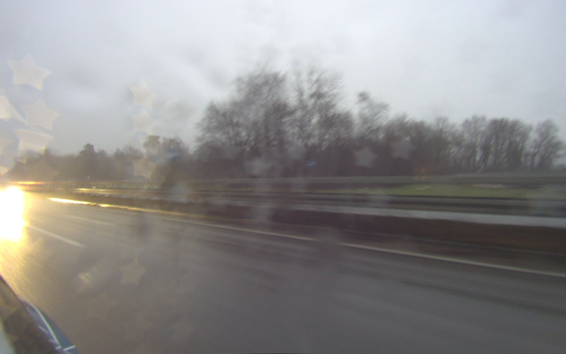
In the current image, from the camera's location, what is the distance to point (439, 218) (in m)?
7.98

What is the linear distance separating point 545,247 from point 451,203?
1.85 metres

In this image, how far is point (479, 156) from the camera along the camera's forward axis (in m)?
6.78

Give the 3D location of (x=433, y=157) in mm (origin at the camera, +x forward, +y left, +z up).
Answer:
(7226, -3799, 444)

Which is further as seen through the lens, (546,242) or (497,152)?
(497,152)

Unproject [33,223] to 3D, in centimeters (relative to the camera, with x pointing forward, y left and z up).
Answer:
(1055, 878, -166)

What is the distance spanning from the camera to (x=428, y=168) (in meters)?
7.30

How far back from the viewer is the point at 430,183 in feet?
23.8

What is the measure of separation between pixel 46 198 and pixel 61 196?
14.8 ft

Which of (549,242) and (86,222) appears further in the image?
(86,222)

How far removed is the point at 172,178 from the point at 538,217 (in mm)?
63716

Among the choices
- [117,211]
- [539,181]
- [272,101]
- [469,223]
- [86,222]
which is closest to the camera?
[272,101]

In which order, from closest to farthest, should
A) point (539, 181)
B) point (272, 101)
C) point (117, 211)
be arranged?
point (272, 101) < point (539, 181) < point (117, 211)

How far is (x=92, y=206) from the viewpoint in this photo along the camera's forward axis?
17422 millimetres

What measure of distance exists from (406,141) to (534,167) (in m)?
2.56

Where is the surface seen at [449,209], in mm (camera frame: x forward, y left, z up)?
(6823, -3972, -746)

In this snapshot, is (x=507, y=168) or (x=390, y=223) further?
(x=390, y=223)

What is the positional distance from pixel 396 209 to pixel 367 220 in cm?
80

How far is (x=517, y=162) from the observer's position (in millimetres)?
6232

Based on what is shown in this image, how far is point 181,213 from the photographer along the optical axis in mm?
12169

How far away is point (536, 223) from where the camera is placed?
20.0ft

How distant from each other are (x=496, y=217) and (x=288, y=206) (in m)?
5.88

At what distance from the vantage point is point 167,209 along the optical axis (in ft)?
44.9
